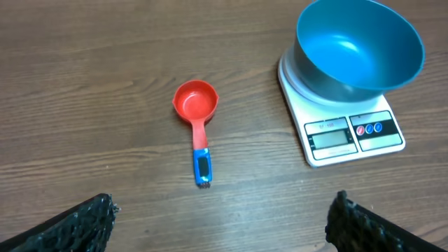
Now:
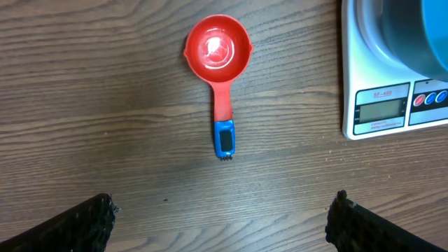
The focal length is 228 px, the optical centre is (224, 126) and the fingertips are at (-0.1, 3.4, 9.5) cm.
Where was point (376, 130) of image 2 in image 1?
[334, 155]
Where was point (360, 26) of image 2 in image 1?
[291, 83]
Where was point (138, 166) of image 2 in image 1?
[128, 195]
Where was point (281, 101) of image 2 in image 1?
[249, 140]
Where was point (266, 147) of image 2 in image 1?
[241, 177]
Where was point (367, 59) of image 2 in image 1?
[304, 103]
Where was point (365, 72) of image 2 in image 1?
[305, 110]
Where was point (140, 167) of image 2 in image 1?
[129, 196]
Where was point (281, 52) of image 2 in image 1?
[243, 107]
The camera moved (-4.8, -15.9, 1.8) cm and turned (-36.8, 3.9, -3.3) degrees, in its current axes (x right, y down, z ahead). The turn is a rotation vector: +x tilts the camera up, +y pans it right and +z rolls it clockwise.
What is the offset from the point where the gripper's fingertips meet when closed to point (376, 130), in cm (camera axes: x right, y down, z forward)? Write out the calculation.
Match in image 1: (334, 155)
Lens distortion: small
Without the rotation = (334, 155) rotated by (36.8, -3.9, 3.3) degrees = (330, 6)
Disparity in y = 6 - 130 = -124 px
Pixels from centre = 6 - 126 = -120 px
Depth = (focal length · move down - pixels from centre · move ahead) / disparity = (228 · (-15.9) - (-120) · 1.8) / (-124) = (-3625.2 - (-216)) / (-124) = -3409.2 / (-124) = 27.5 cm
Right of the camera ≈ 18.5 cm
Down from the camera ≈ 0.5 cm
Offset = (right, down, depth) - fingertips = (18.5, 0.5, 27.5) - (-0.1, 3.4, 9.5) = (18.6, -2.9, 18.0) cm
Between the fingers? no
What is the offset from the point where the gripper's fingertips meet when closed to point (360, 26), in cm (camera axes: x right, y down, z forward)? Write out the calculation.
Match in image 1: (291, 83)
Lens distortion: small
Without the rotation = (291, 83) rotated by (36.8, -3.9, 3.3) degrees = (308, -112)
Disparity in y = -112 - 26 = -138 px
Pixels from centre = -112 - 126 = -238 px
Depth = (focal length · move down - pixels from centre · move ahead) / disparity = (228 · (-15.9) - (-238) · 1.8) / (-138) = (-3625.2 - (-428.4)) / (-138) = -3196.8 / (-138) = 23.2 cm
Right of the camera ≈ 14.0 cm
Down from the camera ≈ -10.3 cm
Offset = (right, down, depth) - fingertips = (14.0, -10.3, 23.2) - (-0.1, 3.4, 9.5) = (14.1, -13.7, 13.7) cm
Between the fingers? no
